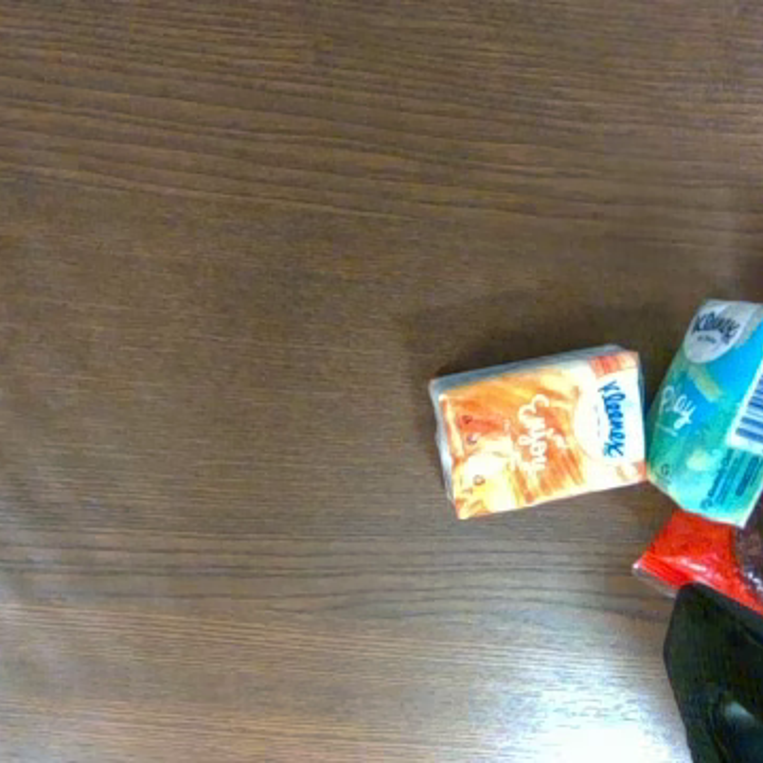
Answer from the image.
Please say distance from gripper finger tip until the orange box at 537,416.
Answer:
17.9 cm.
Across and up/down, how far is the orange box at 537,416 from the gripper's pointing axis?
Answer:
Right by 7.6 cm, down by 5.2 cm.
